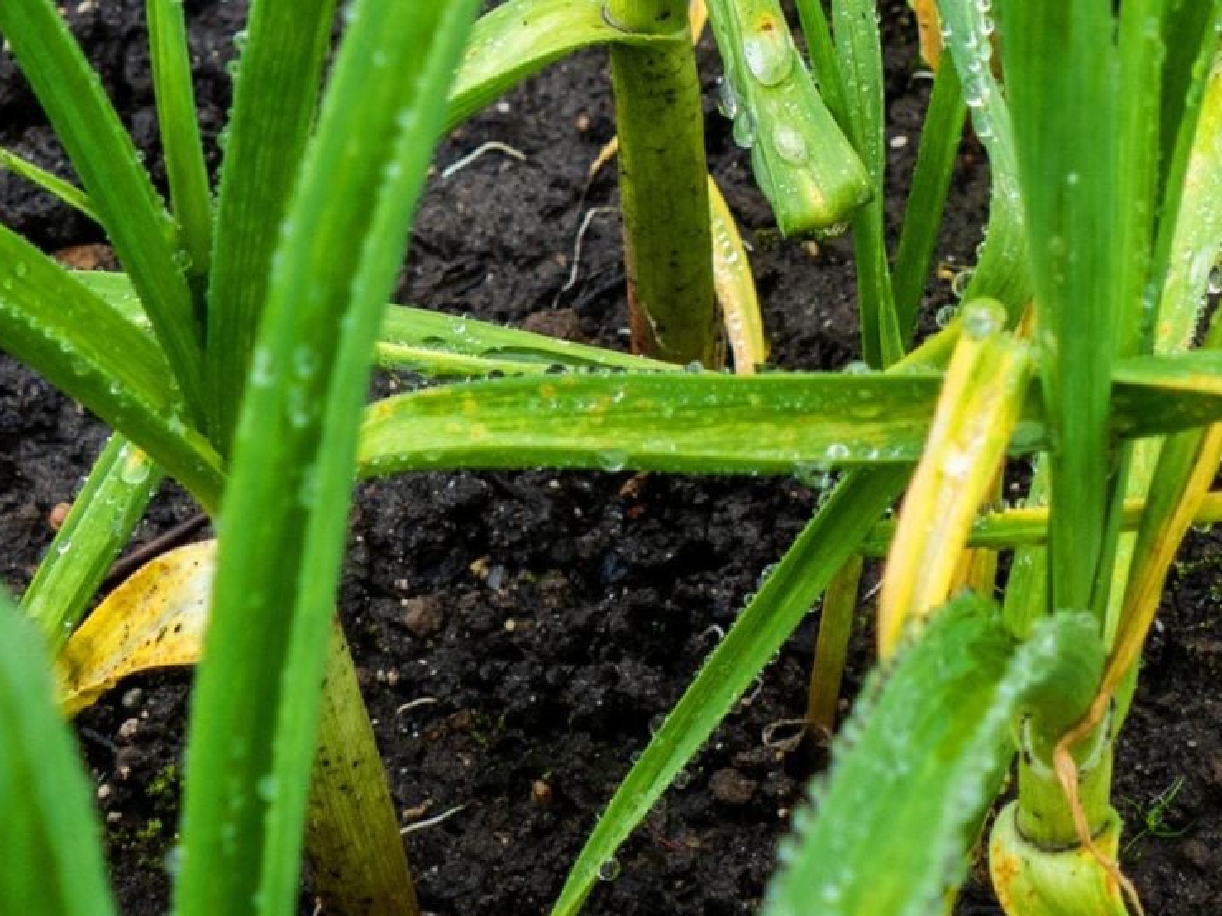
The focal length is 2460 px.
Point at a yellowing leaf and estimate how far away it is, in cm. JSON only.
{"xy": [953, 472], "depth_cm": 36.5}
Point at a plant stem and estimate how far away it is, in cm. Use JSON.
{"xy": [358, 839], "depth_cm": 50.6}
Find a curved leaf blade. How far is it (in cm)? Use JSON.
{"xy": [708, 706], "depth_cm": 44.0}
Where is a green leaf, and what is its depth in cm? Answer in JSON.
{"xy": [399, 346], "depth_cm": 49.4}
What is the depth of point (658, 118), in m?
0.570
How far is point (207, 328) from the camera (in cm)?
42.3
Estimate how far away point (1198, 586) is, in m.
0.600
